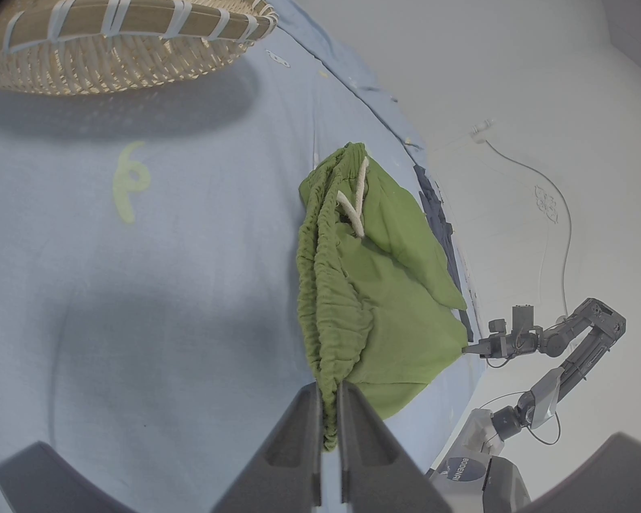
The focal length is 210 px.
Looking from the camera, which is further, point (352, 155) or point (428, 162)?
point (428, 162)

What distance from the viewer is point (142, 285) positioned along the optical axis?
0.261ft

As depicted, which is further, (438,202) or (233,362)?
(438,202)

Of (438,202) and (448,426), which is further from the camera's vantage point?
(438,202)

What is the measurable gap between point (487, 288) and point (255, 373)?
1144mm

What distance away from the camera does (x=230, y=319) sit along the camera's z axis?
0.106 meters

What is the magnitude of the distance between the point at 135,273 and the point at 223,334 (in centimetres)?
5.3

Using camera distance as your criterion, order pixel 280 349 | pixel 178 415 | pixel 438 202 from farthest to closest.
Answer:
pixel 438 202, pixel 280 349, pixel 178 415

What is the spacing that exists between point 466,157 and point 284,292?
1523mm

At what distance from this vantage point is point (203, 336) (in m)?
0.091

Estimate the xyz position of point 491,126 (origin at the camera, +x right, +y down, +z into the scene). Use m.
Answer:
(1.116, -0.897, 1.019)

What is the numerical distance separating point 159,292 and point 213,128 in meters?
0.129

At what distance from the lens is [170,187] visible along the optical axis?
0.344 feet

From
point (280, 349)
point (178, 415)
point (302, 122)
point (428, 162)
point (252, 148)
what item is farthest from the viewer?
point (428, 162)

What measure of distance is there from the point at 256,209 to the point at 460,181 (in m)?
1.387

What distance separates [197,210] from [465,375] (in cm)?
66.4

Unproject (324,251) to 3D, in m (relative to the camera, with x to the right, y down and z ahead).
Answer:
(0.003, -0.003, 0.128)

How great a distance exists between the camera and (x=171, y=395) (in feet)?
0.227

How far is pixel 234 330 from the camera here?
0.343 feet

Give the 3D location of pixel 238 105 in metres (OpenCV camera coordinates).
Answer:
(-0.078, -0.144, 0.170)

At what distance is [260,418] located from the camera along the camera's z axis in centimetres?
9.1

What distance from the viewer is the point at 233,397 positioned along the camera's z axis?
8.8cm

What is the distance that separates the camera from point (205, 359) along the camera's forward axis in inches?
3.45
